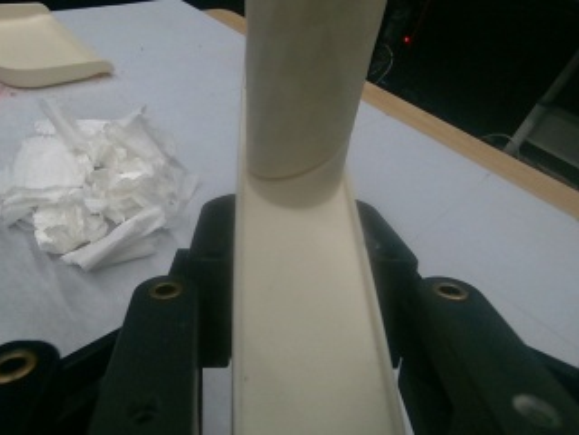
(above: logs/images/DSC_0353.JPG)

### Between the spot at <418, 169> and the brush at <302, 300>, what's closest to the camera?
the brush at <302, 300>

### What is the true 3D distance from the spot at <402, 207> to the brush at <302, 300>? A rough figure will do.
26 cm

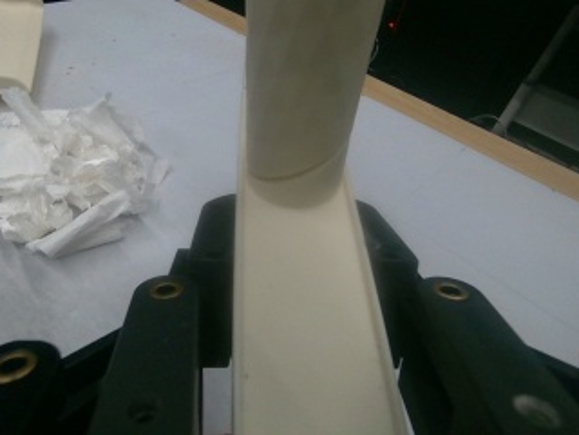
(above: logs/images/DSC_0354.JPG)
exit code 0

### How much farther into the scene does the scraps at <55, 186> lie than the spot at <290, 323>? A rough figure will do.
14 cm

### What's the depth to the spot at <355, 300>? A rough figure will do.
8 cm

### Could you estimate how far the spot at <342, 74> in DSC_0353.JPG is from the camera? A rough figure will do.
7 cm

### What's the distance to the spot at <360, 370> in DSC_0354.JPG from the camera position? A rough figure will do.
7 cm

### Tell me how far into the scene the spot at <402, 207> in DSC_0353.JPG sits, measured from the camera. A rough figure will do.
32 cm

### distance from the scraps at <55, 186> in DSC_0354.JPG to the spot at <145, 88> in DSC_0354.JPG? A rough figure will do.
19 cm

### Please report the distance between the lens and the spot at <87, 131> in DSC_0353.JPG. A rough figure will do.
26 cm

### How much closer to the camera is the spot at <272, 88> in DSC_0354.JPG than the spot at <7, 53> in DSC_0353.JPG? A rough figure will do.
29 cm

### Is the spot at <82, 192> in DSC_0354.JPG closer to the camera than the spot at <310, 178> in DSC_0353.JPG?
no

